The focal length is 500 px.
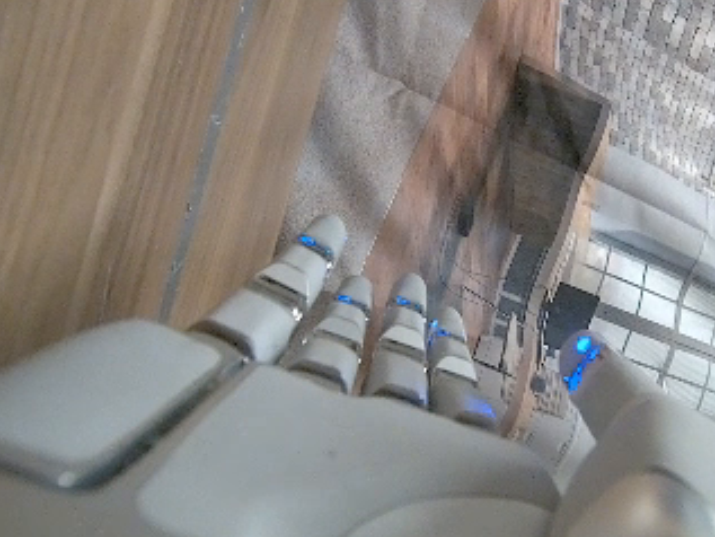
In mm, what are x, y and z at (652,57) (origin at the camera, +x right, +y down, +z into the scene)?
(356, -239, 540)

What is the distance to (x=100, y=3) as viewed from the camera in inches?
6.72

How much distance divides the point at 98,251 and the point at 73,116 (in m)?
0.054

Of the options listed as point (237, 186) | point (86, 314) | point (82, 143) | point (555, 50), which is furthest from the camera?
point (555, 50)

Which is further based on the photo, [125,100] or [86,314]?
[86,314]

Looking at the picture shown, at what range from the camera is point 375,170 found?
0.556 metres

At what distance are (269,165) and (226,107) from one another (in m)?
0.129

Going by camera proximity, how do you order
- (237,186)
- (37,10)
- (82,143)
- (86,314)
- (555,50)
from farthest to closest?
(555,50) > (237,186) > (86,314) > (82,143) > (37,10)

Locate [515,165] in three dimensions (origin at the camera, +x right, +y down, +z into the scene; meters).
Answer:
(0.183, -0.111, 0.553)

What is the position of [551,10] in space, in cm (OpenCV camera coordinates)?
(22.0, -27.3, 53.5)

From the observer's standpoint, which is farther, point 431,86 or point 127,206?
point 431,86

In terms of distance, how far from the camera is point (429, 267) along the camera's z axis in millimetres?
558

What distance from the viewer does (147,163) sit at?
0.753 ft

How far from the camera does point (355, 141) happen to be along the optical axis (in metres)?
0.555

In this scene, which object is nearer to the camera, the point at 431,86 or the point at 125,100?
the point at 125,100

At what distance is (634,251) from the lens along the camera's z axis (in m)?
0.558

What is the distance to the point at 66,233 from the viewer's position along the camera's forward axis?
19.1cm

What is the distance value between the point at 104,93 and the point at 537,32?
48.9 centimetres

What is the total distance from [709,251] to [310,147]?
1.612 ft

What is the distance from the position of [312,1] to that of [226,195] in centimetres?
15.9

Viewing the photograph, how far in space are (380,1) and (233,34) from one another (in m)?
0.322

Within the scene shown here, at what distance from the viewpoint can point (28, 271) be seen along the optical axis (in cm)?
17.9

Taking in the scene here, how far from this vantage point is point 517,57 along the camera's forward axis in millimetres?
540
